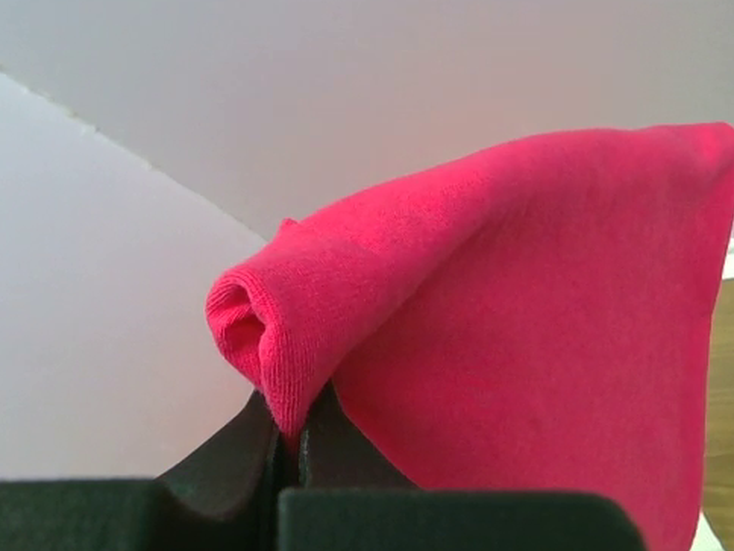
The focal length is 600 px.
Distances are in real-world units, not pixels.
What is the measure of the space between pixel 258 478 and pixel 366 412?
6.4cm

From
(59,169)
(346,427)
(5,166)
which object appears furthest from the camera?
(59,169)

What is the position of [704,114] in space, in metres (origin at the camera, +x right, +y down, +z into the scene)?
(0.201, -0.095, 0.370)

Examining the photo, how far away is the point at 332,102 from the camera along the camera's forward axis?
0.393m

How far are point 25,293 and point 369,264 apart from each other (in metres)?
0.338

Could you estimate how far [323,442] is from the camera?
9.2 centimetres

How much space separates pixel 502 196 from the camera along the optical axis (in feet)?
0.528

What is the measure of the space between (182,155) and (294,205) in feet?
0.340

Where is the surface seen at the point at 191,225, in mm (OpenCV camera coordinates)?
(-151, -43, 504)

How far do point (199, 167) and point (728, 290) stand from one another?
0.423 meters

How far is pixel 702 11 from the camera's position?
12.12 inches

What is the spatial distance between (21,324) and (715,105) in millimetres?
447

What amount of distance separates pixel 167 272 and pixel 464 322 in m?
0.368

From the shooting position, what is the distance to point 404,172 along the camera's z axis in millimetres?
456

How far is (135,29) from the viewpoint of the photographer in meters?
0.351

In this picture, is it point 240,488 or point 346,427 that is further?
point 346,427

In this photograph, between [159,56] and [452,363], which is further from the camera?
[159,56]

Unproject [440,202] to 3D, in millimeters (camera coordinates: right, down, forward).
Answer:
(18, -18, 147)

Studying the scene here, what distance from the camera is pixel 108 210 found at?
1.438 feet

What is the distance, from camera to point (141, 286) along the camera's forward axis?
17.74 inches

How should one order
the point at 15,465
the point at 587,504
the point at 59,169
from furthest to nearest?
the point at 59,169 > the point at 15,465 > the point at 587,504

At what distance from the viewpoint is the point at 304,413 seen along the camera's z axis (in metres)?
0.104

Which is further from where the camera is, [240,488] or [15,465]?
[15,465]
